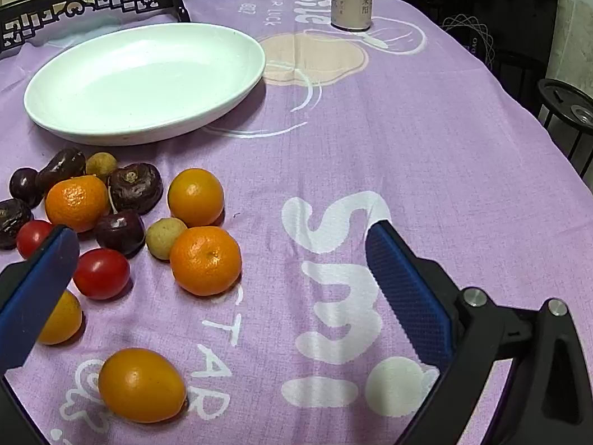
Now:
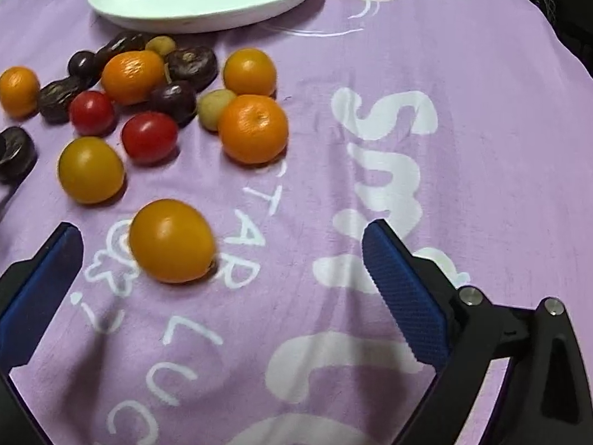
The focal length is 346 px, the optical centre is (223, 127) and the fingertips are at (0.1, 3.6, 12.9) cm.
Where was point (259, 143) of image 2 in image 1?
[214, 279]
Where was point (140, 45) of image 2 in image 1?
[81, 165]
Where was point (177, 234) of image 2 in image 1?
[145, 382]
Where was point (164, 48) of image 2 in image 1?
[105, 166]
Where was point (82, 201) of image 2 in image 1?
[44, 342]
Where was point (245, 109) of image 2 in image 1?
[196, 245]
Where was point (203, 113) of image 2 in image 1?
[152, 244]
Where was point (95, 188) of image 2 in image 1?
[55, 333]
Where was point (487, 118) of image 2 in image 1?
[441, 205]
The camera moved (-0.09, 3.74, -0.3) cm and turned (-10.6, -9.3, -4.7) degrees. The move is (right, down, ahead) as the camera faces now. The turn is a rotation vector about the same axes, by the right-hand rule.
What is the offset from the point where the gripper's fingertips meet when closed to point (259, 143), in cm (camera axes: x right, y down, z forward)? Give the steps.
In image 1: (214, 279)
Lens distortion: too large to triangulate
Estimated depth ≈ 17.5 cm
Right of the camera = (x - centre x) · depth / focal length = (259 - 223) · 17.5 / 346 = 1.8 cm
Down from the camera = (y - centre y) · depth / focal length = (143 - 127) · 17.5 / 346 = 0.8 cm
From the fingertips = (right, down, depth) - fingertips = (1.8, 0.8, 17.5) - (0.1, 3.6, 12.9) = (1.7, -2.8, 4.6) cm
Between the fingers? no
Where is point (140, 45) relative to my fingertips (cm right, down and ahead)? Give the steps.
In image 1: (81, 165)
Lens distortion: too large to triangulate
Estimated depth ≈ 25.2 cm
Right of the camera ≈ -6.3 cm
Down from the camera ≈ -6.2 cm
From the fingertips = (right, down, depth) - fingertips = (-6.3, -6.2, 25.2) - (0.1, 3.6, 12.9) = (-6.4, -9.8, 12.3) cm
Between the fingers? no
